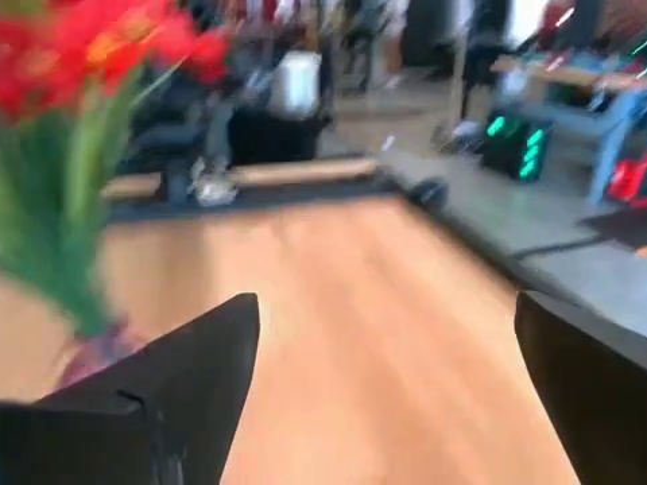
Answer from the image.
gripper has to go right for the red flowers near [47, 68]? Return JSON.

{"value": false}

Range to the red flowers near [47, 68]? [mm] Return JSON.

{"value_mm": 156}

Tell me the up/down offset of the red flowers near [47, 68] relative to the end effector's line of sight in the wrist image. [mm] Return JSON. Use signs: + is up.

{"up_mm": 59}

